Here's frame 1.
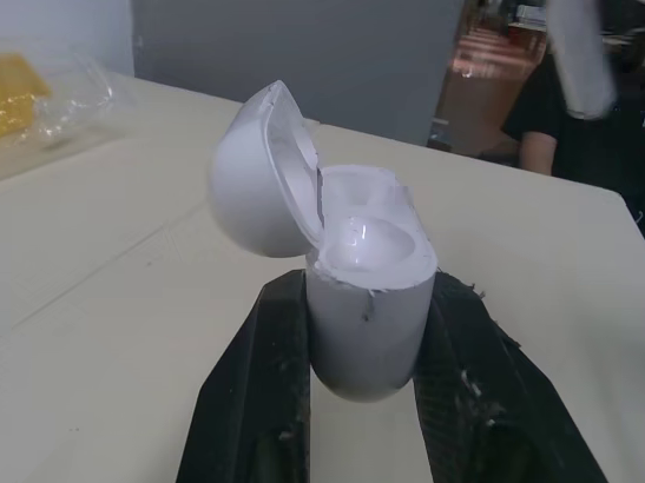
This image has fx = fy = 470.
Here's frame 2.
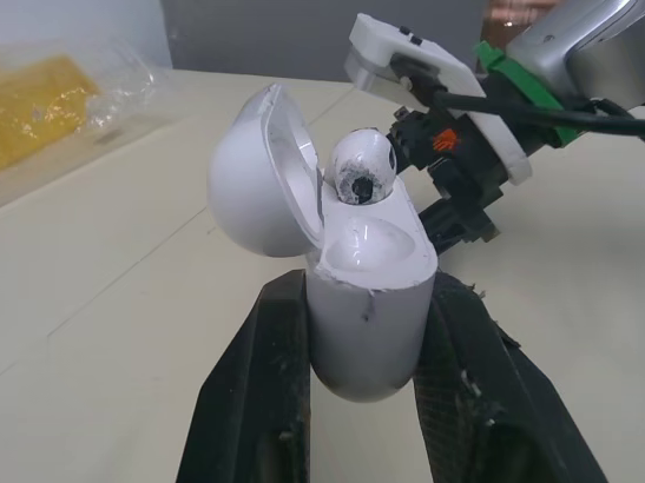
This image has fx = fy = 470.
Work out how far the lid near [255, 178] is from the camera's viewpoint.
Approximately 0.070 m.
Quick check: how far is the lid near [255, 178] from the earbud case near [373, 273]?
About 0.023 m.
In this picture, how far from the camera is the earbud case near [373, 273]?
Maybe 0.069 m.
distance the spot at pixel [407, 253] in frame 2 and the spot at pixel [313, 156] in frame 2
Looks like 0.027 m.
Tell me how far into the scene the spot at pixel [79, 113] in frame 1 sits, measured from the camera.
I'd say 0.451 m.
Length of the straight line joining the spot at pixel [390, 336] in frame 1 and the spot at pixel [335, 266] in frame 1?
Around 0.013 m.
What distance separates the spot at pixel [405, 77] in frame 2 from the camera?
I'd estimate 0.191 m.
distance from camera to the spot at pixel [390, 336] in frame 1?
About 0.070 m.
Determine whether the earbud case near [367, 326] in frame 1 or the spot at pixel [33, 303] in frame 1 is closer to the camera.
The earbud case near [367, 326] in frame 1 is closer.
